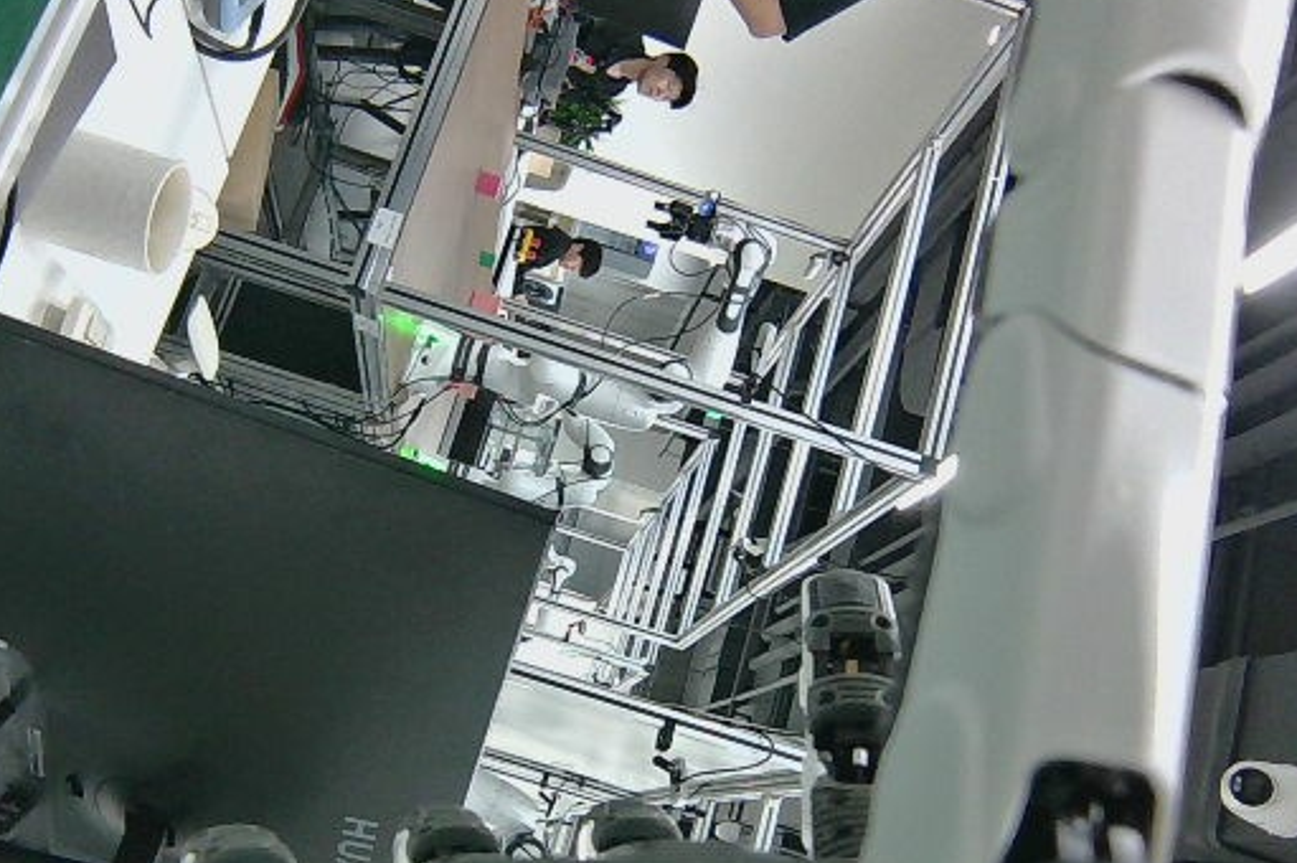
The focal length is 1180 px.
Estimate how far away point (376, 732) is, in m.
0.564
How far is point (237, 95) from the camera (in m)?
1.177
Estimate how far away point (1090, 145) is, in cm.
8.5
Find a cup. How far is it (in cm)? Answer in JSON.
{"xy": [115, 201], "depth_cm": 80.9}
